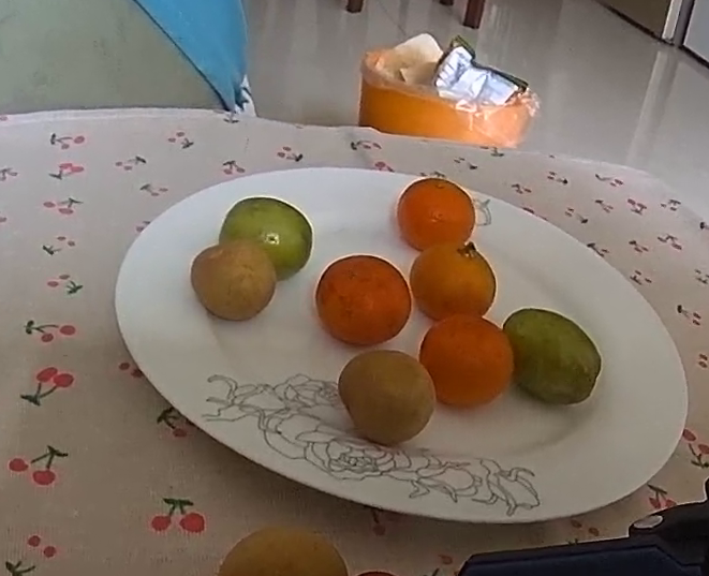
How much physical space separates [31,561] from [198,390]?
0.231 feet

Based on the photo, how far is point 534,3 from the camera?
9.576 ft

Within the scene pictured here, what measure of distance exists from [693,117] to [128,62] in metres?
2.051

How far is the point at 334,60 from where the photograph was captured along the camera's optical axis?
1741mm

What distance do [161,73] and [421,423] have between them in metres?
0.255

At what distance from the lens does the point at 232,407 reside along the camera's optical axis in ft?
0.741

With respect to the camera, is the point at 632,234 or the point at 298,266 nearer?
the point at 298,266

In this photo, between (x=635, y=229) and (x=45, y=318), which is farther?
(x=635, y=229)

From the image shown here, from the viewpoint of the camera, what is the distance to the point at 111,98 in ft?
1.311

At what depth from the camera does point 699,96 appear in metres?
2.374

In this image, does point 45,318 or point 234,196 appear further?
point 234,196

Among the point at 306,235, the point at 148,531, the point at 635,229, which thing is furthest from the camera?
the point at 635,229

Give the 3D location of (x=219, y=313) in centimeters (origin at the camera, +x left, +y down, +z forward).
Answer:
(4.5, 0.8, 26.7)

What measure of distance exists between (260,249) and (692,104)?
2.291m

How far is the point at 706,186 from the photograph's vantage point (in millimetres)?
1630

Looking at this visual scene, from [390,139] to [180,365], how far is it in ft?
0.811

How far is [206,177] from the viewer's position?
1.235 ft

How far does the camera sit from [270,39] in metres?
1.828

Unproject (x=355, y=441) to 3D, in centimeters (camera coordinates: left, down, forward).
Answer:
(-0.1, 4.4, 22.7)

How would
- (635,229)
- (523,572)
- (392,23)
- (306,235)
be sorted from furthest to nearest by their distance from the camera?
(392,23) > (635,229) > (306,235) > (523,572)

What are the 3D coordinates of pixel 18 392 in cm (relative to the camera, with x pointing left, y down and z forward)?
(10.4, 3.0, 23.2)

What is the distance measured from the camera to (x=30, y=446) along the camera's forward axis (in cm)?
21.4

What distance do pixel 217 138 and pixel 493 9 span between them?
2.440 m
